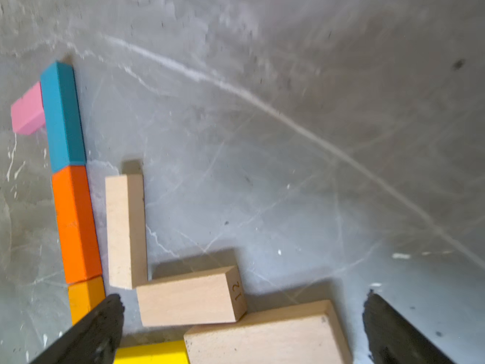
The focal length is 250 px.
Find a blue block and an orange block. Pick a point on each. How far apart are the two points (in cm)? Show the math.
Blue block: at (60, 102), depth ≈ 22.1 cm
Orange block: at (77, 236), depth ≈ 20.4 cm
Gap in the image plane ≈ 11.1 cm
Depth gap = 22.1 - 20.4 = 1.7 cm
Distance = √(gap in the image plane² + depth gap²) = √(11.1² + 1.7²) = 11.2 cm
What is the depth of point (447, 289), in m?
0.106
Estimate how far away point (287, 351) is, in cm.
12.3
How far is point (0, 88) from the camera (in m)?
0.314
